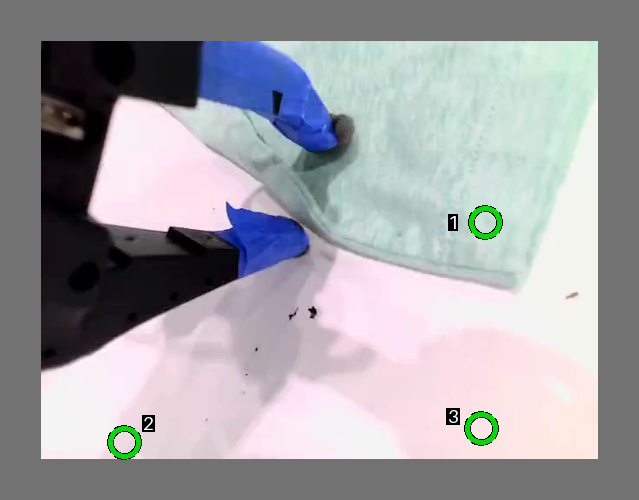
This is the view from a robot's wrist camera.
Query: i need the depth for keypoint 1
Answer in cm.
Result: 11.4 cm
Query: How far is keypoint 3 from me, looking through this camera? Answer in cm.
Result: 10.5 cm
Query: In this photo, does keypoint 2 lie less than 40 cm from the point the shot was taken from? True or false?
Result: true
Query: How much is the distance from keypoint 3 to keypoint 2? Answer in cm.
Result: 13.8 cm
